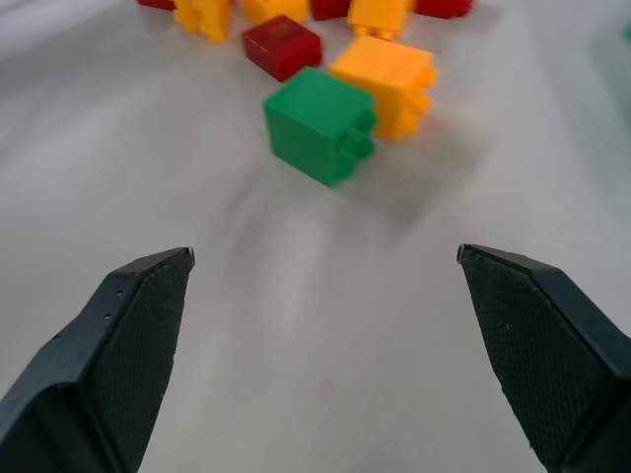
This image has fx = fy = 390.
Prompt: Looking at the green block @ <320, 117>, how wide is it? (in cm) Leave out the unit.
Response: 5.1

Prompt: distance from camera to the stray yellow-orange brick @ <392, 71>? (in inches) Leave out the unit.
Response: 6.8

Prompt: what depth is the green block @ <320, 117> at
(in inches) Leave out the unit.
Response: 6.3

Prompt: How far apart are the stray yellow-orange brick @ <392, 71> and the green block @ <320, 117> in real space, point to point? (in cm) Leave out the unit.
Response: 4.4

